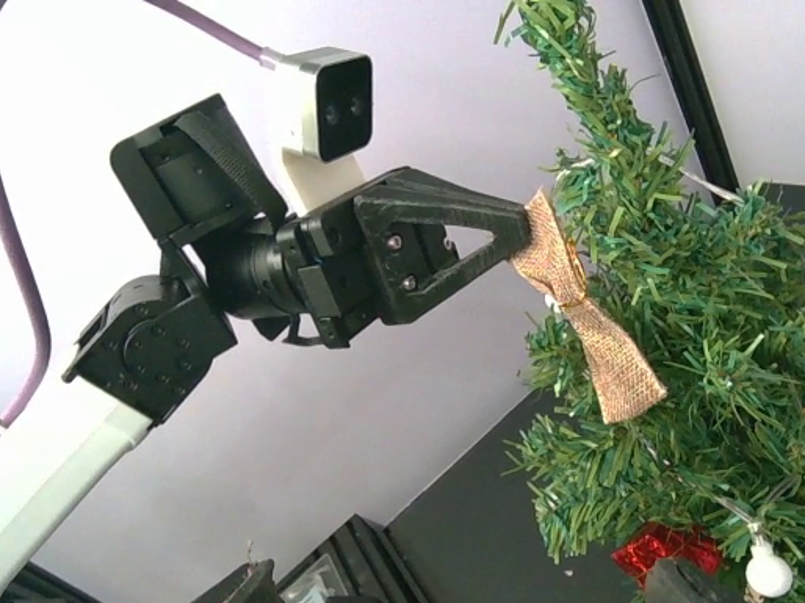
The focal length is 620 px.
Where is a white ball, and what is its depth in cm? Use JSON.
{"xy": [769, 572], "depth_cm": 22.2}
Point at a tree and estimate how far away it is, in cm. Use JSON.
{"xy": [710, 285], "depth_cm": 23.0}
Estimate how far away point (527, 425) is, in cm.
79.3
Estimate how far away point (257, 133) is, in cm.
63.2
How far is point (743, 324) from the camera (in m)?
0.24
